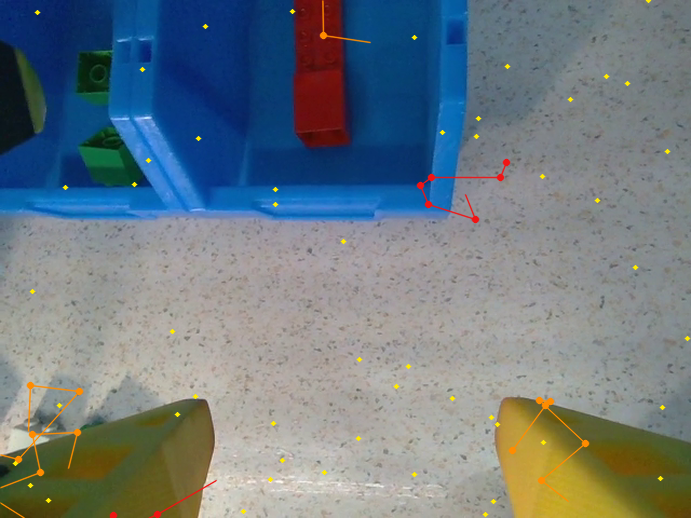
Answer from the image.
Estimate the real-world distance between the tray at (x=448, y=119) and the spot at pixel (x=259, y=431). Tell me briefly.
Somewhere around 23.7 cm.
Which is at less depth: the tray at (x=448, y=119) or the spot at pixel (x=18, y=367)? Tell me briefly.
The tray at (x=448, y=119) is closer to the camera.
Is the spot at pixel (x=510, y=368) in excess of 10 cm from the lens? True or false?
true
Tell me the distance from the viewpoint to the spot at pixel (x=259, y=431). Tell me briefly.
29.4 cm, roughly.
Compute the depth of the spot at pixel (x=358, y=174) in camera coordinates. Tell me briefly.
Close to 28.8 cm.
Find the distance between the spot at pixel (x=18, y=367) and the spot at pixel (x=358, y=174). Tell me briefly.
30.2 cm
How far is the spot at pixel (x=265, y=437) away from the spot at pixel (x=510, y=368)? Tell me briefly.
roughly 17.2 cm
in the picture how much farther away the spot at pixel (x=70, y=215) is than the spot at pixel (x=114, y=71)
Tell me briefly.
About 9.1 cm further away.
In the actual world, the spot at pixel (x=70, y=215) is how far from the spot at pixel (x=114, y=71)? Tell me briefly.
Somewhere around 13.5 cm.
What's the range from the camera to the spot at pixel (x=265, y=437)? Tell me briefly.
Looks like 29.4 cm.
